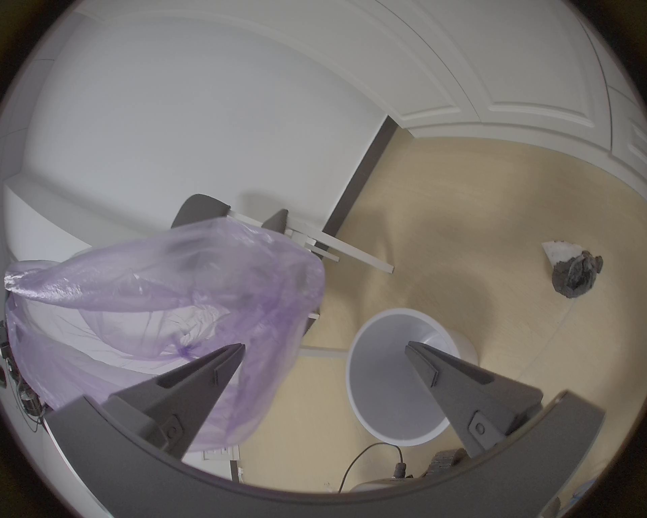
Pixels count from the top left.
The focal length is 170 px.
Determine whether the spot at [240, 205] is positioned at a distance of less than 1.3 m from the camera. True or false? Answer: True.
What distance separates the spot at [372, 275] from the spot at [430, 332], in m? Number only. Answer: 0.344
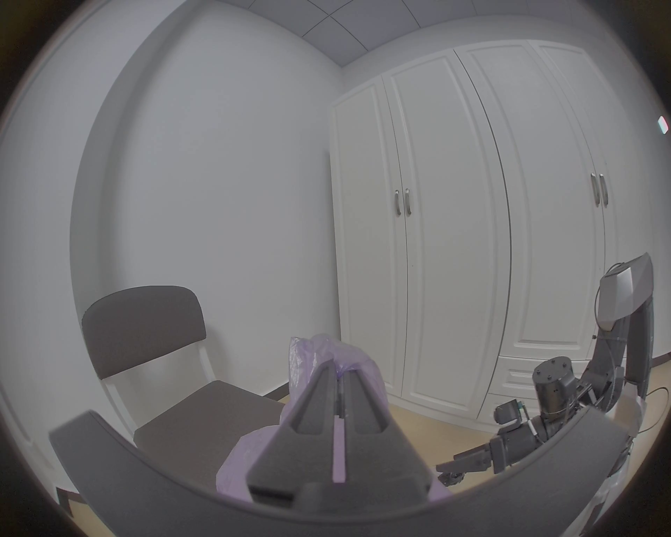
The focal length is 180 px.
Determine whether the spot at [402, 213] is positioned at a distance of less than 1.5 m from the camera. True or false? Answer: True.
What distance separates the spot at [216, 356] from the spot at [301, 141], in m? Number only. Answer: 1.346
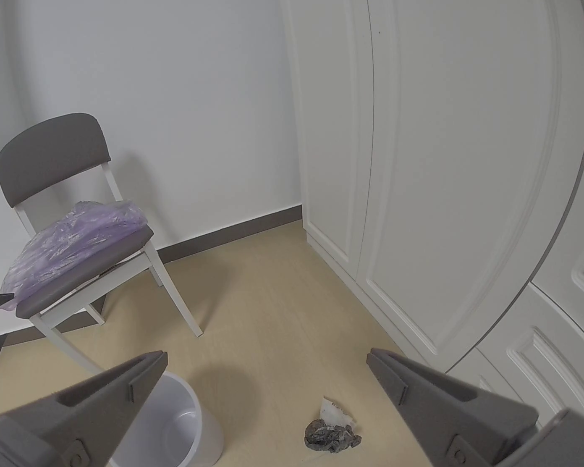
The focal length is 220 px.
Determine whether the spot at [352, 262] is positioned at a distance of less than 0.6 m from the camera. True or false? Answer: False.
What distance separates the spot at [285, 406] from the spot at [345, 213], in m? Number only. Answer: 0.592
